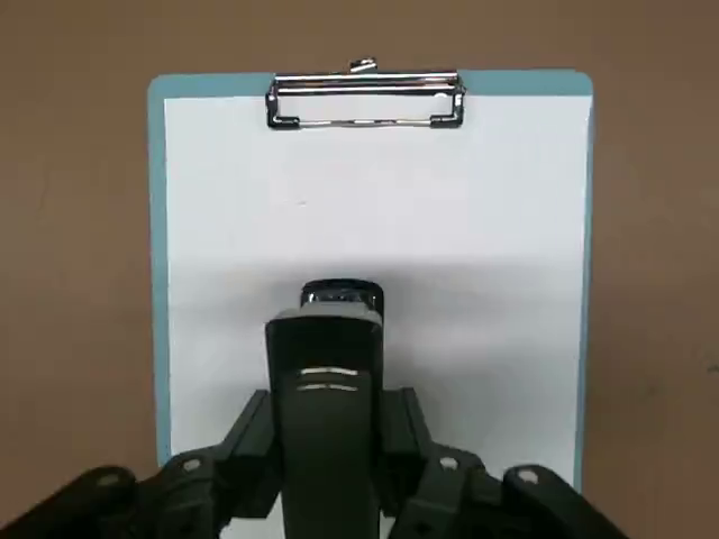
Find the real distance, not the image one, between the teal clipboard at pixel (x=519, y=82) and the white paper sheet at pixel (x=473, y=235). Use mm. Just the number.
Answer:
77
